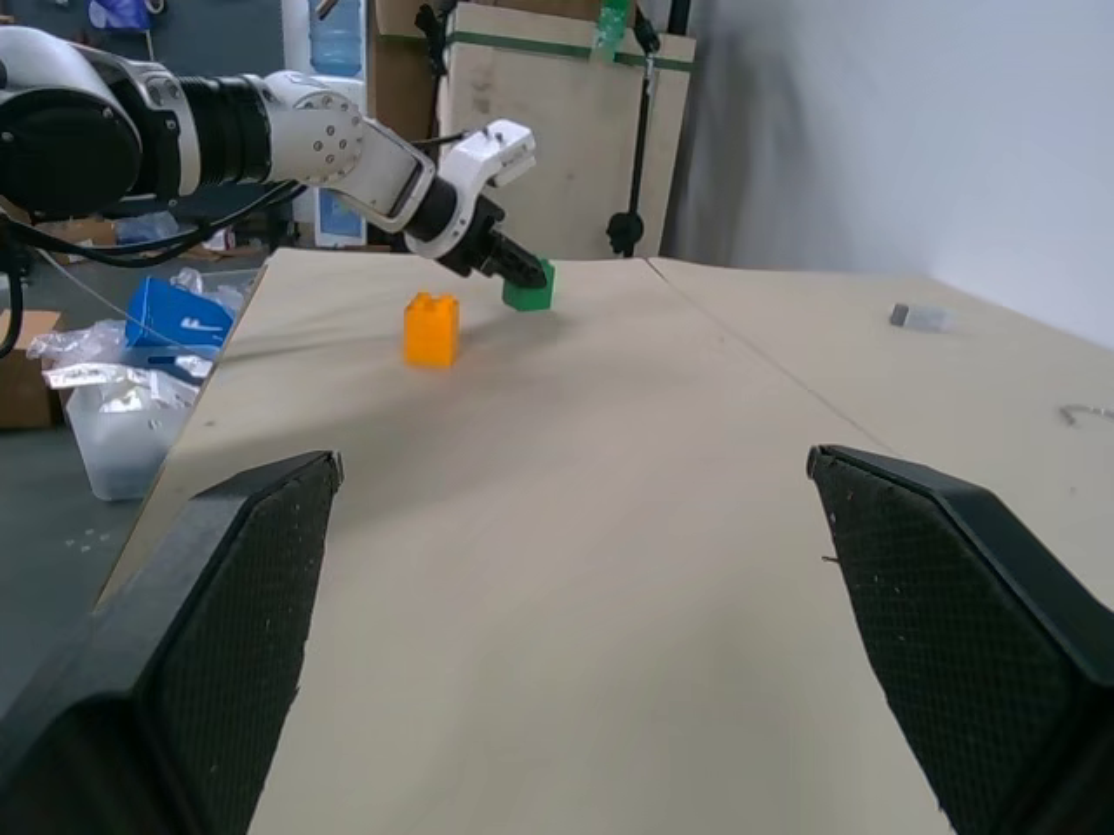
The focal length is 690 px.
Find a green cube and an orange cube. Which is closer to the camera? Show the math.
Green cube: pixel (524, 300), depth ≈ 57.1 cm
Orange cube: pixel (430, 326), depth ≈ 44.4 cm
Comparison: 44.4 < 57.1
Closer: orange cube
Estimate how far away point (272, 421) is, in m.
0.376
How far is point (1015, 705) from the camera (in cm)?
6.2
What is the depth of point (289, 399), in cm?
39.9
